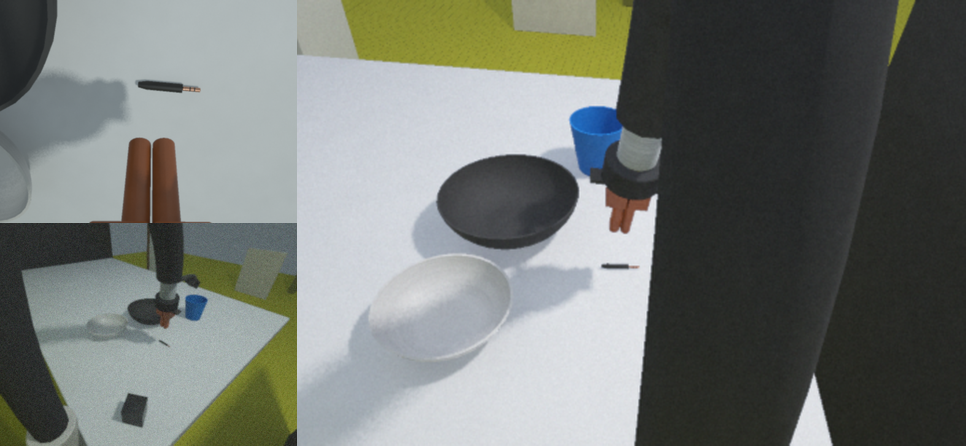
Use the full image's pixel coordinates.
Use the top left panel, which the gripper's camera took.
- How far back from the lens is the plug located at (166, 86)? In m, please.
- Roughly 0.198 m from the viewpoint.
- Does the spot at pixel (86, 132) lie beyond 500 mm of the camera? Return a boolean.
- false
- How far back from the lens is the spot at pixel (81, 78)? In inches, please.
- It's roughly 8.4 in from the lens.
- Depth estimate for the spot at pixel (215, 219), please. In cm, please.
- The depth is 28.7 cm.
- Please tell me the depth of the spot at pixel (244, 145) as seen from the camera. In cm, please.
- Maybe 22.6 cm.
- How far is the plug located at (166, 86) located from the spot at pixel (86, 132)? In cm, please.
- The distance is about 9.5 cm.
